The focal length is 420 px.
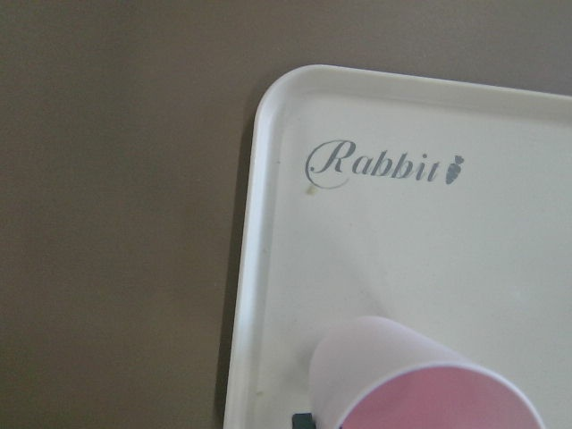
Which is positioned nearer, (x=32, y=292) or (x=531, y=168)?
(x=32, y=292)

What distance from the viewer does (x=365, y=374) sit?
183mm

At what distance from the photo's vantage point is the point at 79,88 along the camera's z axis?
0.721 ft

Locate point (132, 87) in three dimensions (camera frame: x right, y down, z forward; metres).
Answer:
(-0.082, -0.069, 0.222)

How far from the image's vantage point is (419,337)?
0.221 meters

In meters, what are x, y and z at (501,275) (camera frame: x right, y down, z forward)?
(0.119, 0.033, 0.230)

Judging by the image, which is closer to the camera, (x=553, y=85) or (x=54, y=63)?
(x=54, y=63)

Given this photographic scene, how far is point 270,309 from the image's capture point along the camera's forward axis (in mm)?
219

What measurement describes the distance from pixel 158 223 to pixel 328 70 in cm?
12.0

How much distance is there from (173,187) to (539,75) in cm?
21.8

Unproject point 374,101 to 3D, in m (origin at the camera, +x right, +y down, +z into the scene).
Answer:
(0.049, -0.064, 0.230)

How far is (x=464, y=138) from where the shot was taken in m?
0.233

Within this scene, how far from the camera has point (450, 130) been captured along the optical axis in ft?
0.763

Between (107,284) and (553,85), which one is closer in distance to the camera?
(107,284)

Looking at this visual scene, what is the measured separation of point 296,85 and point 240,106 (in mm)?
32

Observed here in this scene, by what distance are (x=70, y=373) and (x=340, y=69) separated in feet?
0.689

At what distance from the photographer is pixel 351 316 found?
223 mm

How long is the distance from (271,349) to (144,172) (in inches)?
4.52

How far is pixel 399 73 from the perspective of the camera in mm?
234

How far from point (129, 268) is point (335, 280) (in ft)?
0.356

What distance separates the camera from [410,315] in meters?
0.225
